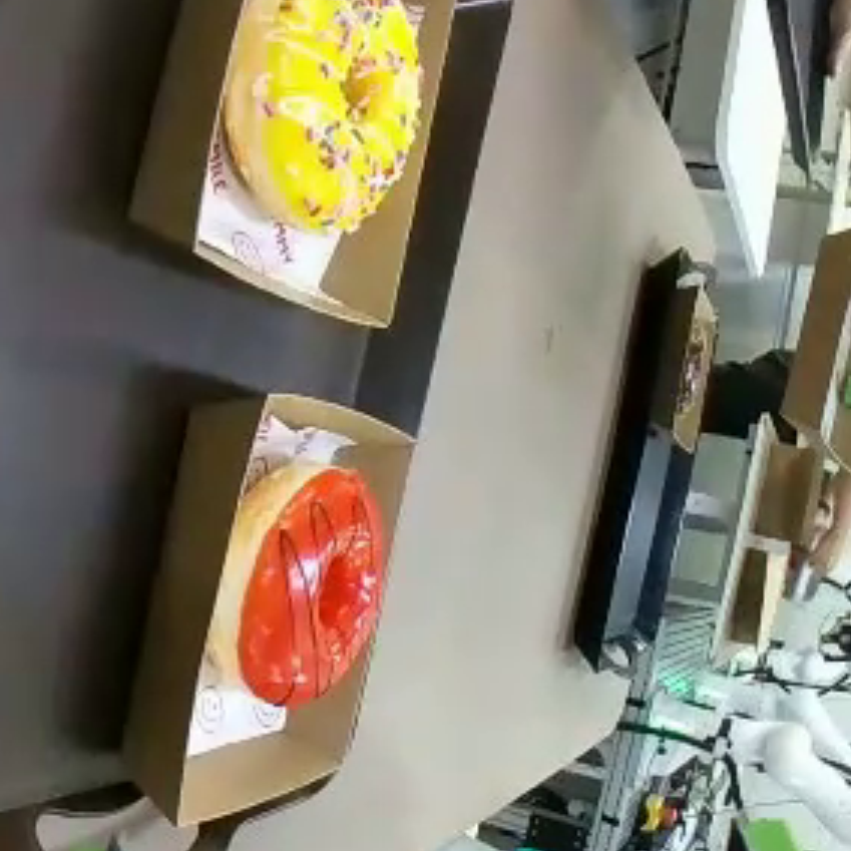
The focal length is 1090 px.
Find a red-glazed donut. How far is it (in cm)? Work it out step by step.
Location: (302, 587)
Edge pixels: (277, 701), (328, 466)
Apparent size = sqrt((328 - 277)^2 + (701 - 466)^2) = 240 px
Physical size: about 9.0 cm
Depth = focal length * physical size / apparent size = 1090 * 9.0 / 240 = 40.9 cm
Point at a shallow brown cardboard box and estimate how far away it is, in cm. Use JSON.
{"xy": [362, 284], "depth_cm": 40.6}
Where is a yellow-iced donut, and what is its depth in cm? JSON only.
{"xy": [320, 91], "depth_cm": 32.6}
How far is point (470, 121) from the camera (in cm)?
47.5
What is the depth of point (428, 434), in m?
0.58
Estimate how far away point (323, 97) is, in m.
0.33
